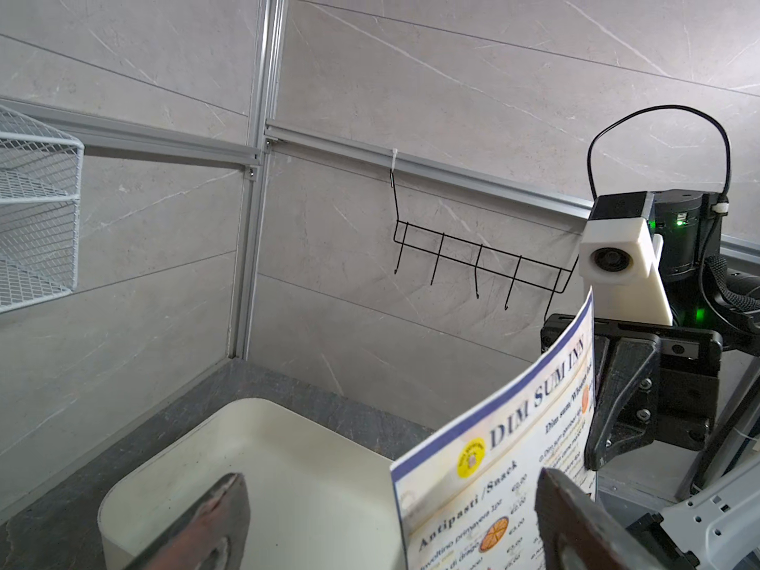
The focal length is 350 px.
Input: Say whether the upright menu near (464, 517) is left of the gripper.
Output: no
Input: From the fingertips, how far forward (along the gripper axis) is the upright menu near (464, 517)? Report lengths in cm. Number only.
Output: 1.5
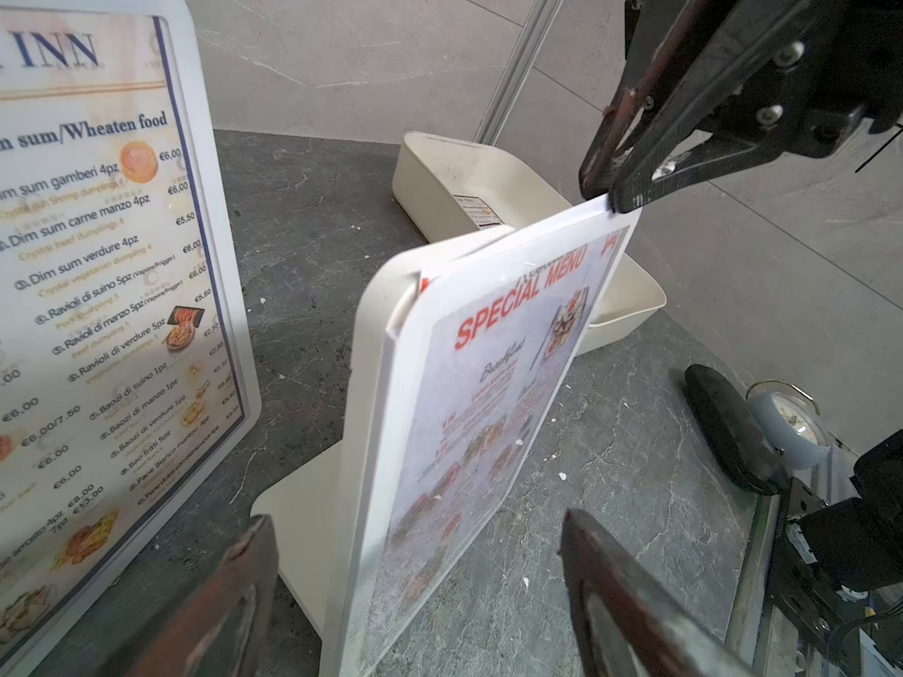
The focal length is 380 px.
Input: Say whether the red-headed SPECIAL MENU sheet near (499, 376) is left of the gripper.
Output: no
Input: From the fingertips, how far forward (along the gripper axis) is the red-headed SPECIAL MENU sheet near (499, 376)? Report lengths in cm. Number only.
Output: 4.9
